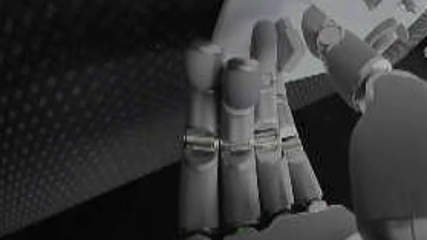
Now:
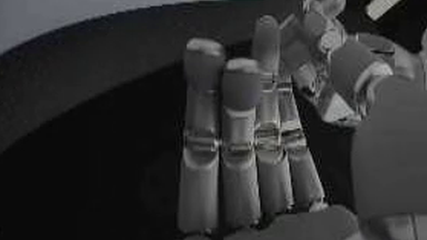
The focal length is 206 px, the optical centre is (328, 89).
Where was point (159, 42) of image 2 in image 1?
[310, 91]
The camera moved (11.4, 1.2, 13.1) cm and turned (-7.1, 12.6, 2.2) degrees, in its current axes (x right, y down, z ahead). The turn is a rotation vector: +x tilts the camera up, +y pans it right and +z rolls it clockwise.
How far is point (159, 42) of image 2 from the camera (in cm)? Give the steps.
Same point in image 1: (310, 91)
Lens distortion: too large to triangulate
Estimated depth ≈ 21.6 cm
